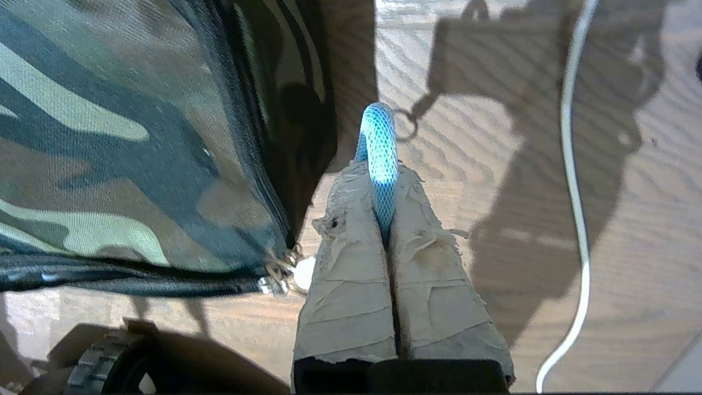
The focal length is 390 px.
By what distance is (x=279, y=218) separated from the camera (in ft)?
0.684

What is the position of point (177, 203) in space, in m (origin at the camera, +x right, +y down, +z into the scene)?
(-0.103, 0.003, 0.224)

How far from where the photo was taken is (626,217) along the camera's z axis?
1.178ft

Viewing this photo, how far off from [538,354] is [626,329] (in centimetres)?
10.3

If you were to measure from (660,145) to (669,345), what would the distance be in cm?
26.8

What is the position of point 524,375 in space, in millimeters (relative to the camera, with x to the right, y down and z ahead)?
(231, 238, 512)

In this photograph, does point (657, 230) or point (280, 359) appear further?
point (280, 359)

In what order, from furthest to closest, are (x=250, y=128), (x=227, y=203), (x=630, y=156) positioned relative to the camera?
(x=630, y=156) → (x=227, y=203) → (x=250, y=128)

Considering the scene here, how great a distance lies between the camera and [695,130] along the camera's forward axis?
30.8 centimetres

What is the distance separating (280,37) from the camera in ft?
0.664

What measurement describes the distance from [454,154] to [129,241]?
0.887 ft

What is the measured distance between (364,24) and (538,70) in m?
0.142

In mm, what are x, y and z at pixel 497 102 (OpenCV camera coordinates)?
(121, -79, 321)

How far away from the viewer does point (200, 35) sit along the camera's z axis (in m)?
0.157

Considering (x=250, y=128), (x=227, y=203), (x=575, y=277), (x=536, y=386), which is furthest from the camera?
(x=536, y=386)

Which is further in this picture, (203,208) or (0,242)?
(0,242)

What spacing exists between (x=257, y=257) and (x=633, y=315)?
425mm

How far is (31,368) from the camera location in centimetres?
75.7

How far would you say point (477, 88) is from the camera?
0.317 metres

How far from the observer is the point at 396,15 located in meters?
0.296

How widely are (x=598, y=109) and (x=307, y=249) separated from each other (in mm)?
306

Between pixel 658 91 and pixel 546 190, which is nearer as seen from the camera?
pixel 658 91

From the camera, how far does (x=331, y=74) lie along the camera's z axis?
0.329 meters
